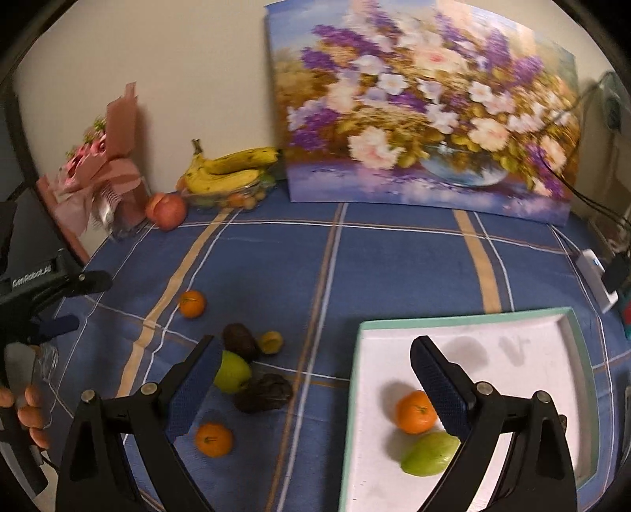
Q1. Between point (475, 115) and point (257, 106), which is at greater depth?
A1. point (257, 106)

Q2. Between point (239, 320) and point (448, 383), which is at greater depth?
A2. point (239, 320)

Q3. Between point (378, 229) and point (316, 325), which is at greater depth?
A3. point (378, 229)

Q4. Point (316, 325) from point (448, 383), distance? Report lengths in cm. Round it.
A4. 19 cm

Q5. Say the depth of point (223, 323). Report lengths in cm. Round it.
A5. 27 cm

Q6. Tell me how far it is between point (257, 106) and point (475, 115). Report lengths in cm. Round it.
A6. 39 cm

